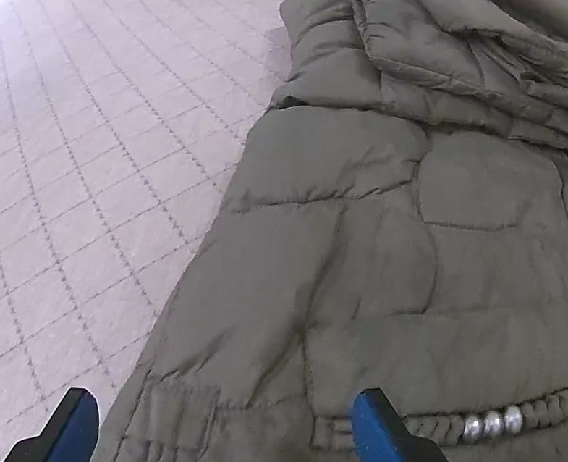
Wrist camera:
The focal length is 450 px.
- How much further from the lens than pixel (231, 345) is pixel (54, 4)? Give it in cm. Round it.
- 32 cm
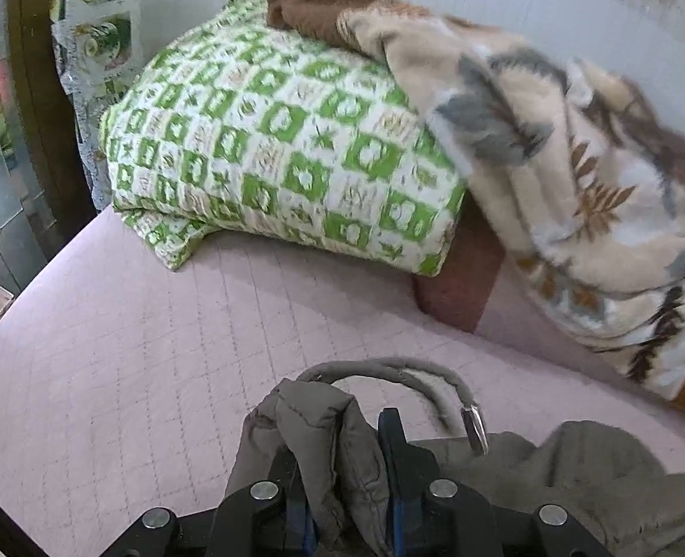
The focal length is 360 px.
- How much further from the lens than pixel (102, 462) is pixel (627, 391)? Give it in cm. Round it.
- 12 cm
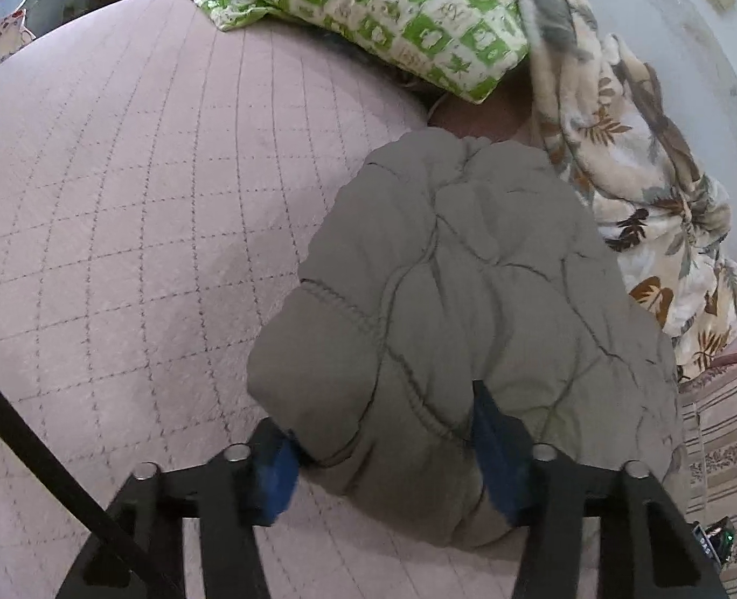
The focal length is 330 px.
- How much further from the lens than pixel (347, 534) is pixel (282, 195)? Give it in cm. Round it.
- 8 cm
